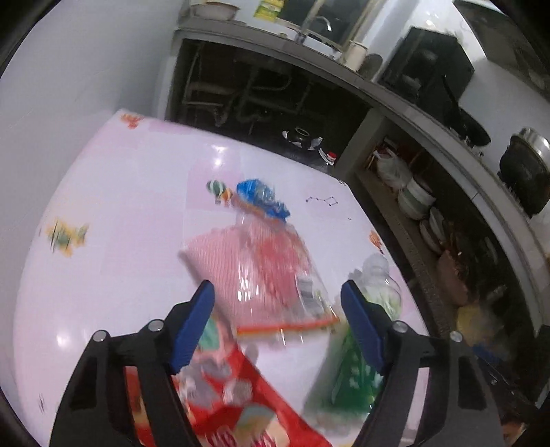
The distance from the camera to pixel (242, 191) is 28.3 cm.
The distance from the camera to pixel (304, 145) is 109.4 cm.
The distance from the camera to pixel (260, 364) is 17.3 cm.
